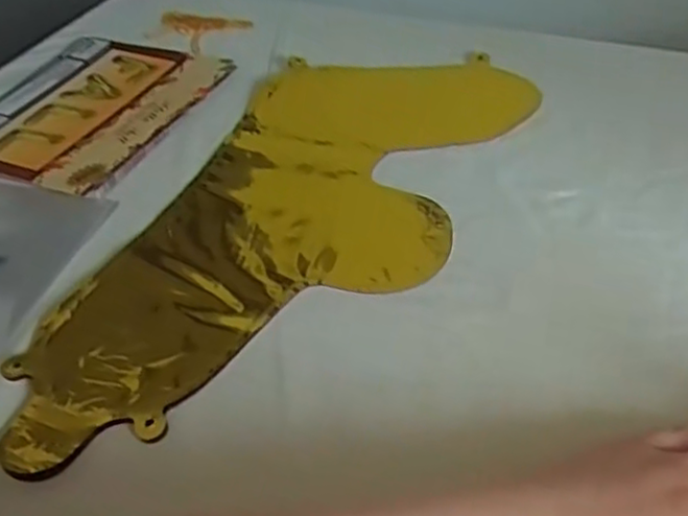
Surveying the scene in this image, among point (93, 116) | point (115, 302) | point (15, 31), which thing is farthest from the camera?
point (15, 31)

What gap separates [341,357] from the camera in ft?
1.331

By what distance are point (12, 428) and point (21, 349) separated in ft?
0.188

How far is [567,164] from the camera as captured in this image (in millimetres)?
508

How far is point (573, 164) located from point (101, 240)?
1.057 feet

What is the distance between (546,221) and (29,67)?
0.512 metres

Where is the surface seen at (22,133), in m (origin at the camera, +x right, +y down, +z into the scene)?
(-0.258, -0.100, 0.606)

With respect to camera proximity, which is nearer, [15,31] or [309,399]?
[309,399]

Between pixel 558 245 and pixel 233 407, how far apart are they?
0.219m

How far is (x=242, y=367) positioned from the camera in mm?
405

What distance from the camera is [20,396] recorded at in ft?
1.332

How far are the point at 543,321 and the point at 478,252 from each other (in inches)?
2.56

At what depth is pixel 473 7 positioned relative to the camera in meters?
1.350

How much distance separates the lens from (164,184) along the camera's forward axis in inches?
21.56

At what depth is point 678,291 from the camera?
0.415 meters

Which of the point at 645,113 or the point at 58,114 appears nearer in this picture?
the point at 645,113

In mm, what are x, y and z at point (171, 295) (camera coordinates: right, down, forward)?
(-103, 22, 450)

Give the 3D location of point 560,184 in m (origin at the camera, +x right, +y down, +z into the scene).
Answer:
(0.145, -0.050, 0.495)

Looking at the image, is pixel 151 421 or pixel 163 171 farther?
pixel 163 171

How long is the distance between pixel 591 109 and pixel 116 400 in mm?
386

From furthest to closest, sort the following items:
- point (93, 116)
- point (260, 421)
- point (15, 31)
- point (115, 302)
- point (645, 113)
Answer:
1. point (15, 31)
2. point (93, 116)
3. point (645, 113)
4. point (115, 302)
5. point (260, 421)

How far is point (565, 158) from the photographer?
20.22 inches

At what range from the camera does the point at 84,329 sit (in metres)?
0.419
